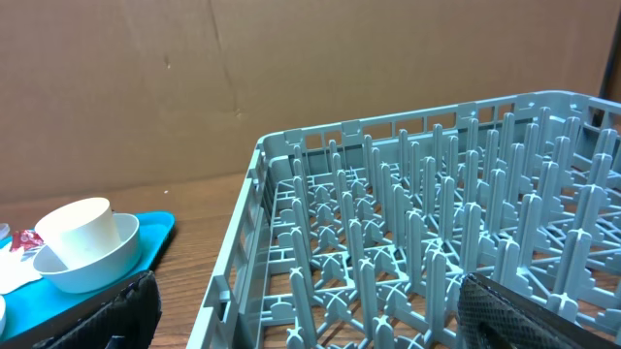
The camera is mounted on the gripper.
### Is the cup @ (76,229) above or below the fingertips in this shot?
Above

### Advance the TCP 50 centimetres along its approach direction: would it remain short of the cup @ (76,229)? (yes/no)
No

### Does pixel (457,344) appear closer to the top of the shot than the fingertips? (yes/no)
No

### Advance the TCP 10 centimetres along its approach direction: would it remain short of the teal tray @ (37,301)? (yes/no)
Yes

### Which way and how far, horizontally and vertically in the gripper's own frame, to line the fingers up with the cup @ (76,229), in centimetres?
26.2 centimetres left; 13.2 centimetres down

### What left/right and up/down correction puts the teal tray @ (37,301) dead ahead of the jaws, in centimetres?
32.9 centimetres left; 22.8 centimetres down

